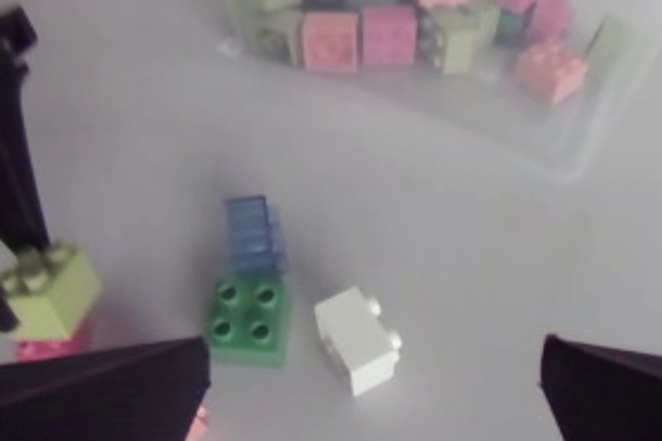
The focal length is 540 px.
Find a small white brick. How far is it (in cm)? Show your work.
Pixel: (364, 340)
Edge pixels: (331, 354), (382, 324)
Apparent size = sqrt((382 - 331)^2 + (354 - 324)^2) = 59 px
Real size: about 2.3 cm
Distance from the camera = focal length * real size / apparent size = 540 * 2.3 / 59 = 21.1 cm
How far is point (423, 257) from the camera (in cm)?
25.5
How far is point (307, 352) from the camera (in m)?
0.227
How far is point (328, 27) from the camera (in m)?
0.283
